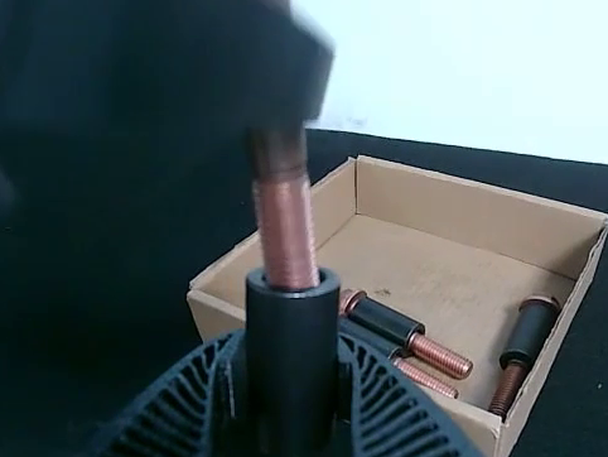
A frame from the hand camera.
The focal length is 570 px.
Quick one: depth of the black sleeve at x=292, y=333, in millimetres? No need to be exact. 112
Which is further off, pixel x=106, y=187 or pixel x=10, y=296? pixel x=106, y=187
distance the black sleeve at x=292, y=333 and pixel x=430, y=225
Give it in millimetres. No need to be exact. 234
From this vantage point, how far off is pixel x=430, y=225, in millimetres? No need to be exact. 332
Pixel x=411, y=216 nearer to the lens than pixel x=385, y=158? Yep
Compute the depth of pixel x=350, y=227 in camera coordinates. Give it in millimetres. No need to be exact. 353
